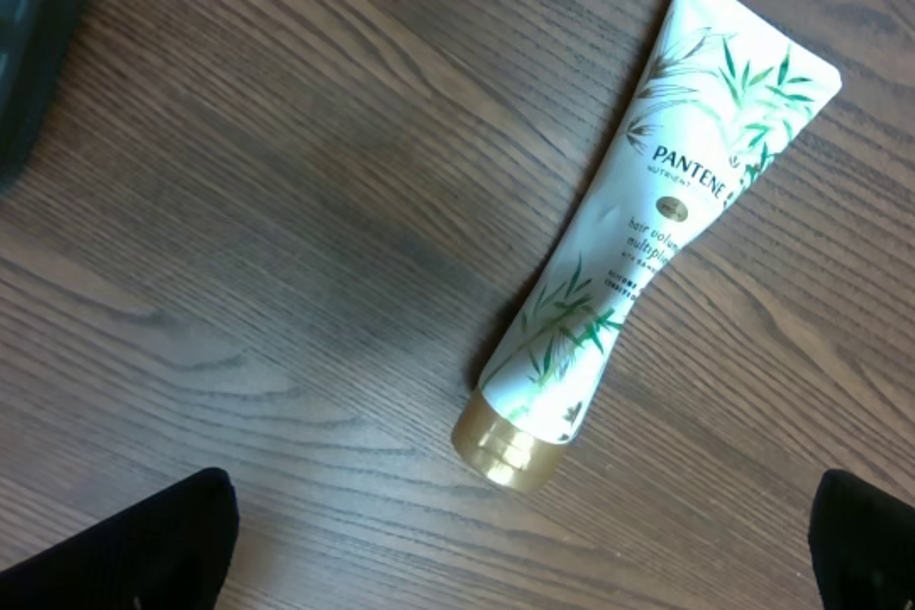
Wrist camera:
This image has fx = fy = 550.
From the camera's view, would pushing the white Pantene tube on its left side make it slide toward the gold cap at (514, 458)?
no

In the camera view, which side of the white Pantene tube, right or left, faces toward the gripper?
left

